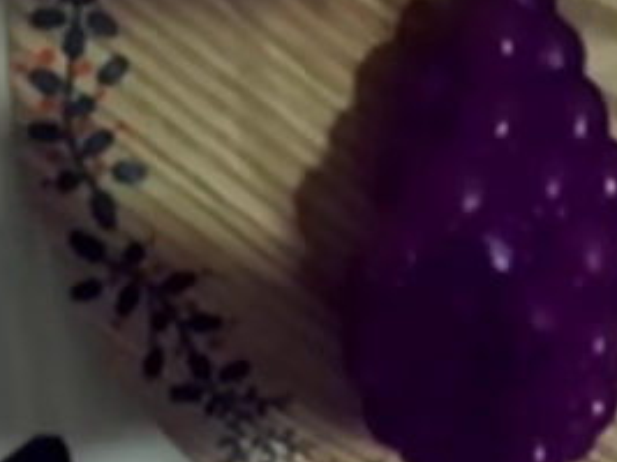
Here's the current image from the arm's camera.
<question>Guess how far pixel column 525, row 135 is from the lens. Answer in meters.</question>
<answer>0.18 meters</answer>
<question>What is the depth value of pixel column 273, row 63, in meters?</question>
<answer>0.21 meters</answer>
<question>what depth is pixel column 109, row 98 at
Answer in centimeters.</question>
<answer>20 centimeters</answer>
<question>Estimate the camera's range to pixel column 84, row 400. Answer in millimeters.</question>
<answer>225 millimeters</answer>
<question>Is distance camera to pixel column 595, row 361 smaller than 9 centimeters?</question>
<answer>no</answer>
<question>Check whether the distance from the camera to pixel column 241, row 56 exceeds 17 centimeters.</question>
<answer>yes</answer>
